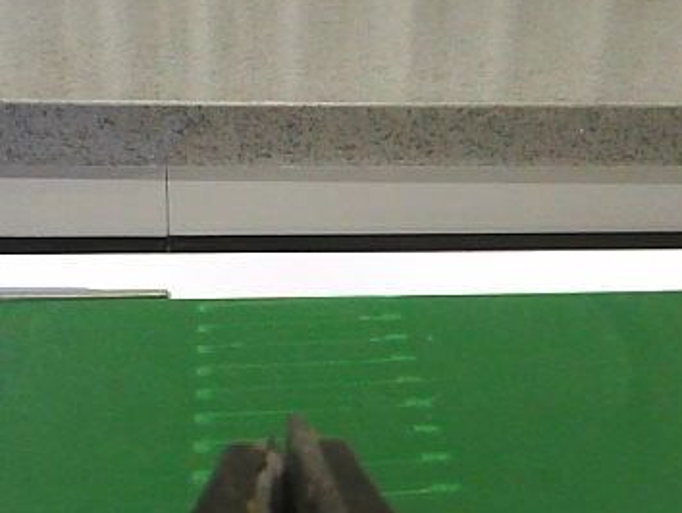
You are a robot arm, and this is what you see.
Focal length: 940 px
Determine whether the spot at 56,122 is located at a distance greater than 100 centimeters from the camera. no
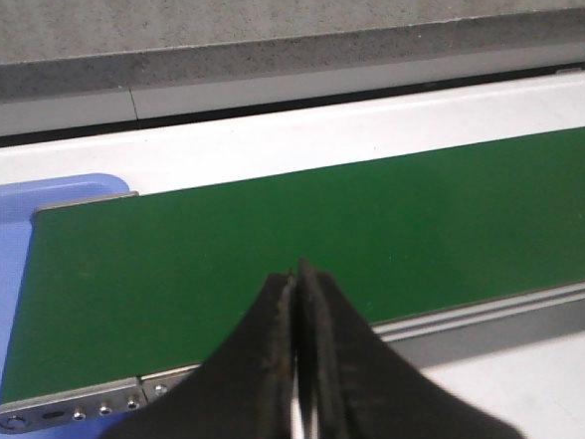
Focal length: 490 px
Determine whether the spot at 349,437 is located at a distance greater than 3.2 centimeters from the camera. yes
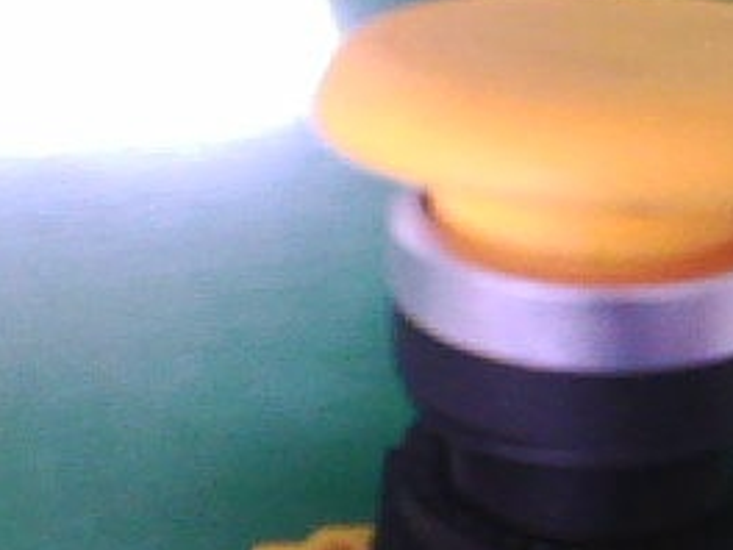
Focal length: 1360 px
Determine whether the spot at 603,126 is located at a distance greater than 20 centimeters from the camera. no
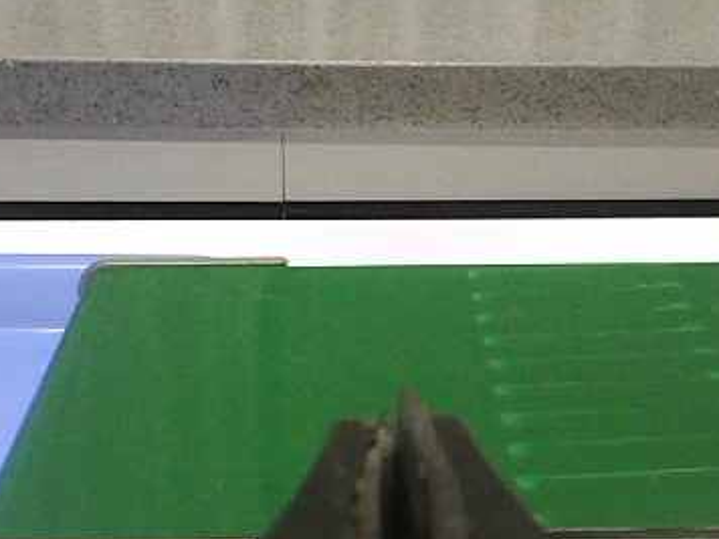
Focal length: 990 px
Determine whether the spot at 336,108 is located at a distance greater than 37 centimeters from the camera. yes
